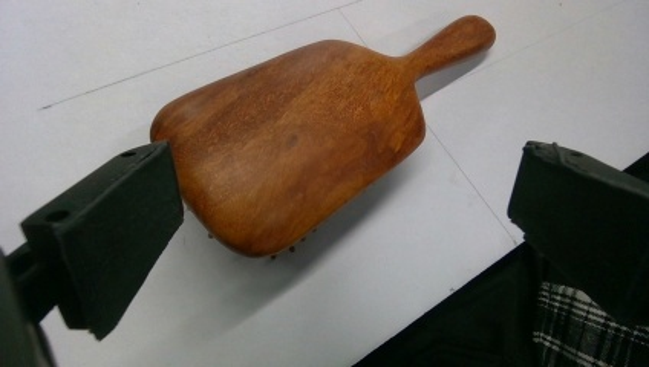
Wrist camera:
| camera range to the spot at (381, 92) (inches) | 6.6 |
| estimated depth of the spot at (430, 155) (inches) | 8.1 |
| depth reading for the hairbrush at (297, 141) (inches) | 5.6 |
